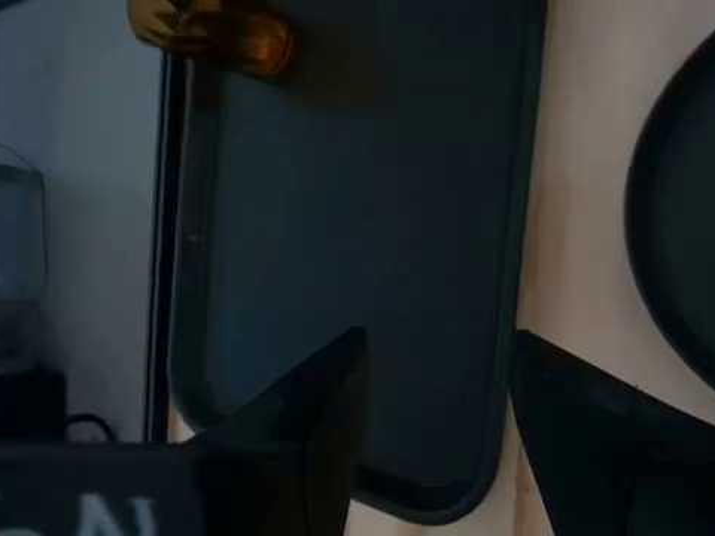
1. Say the depth of point (155, 316). A rough figure will do.
53 centimetres
2. Can you tell me whether point (577, 405) or point (201, 204) is closer to the camera?
point (577, 405)
3. Need depth of point (607, 188) from the camera. A rough figure will do.
30 centimetres
4. which is deeper point (338, 487) or point (180, 402)
point (180, 402)
5. Depth of point (452, 244) from the viewer? A rough figure will do.
35 centimetres
